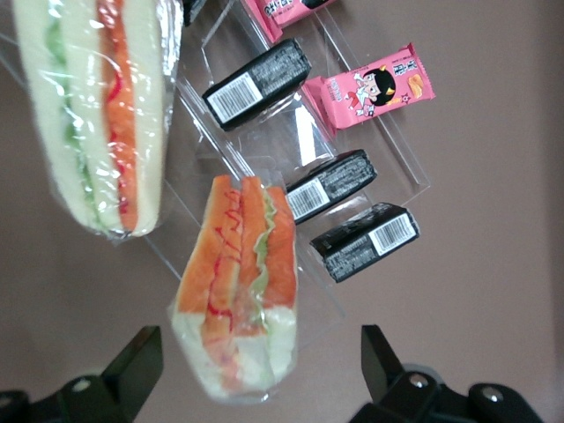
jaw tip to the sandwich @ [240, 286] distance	3 centimeters
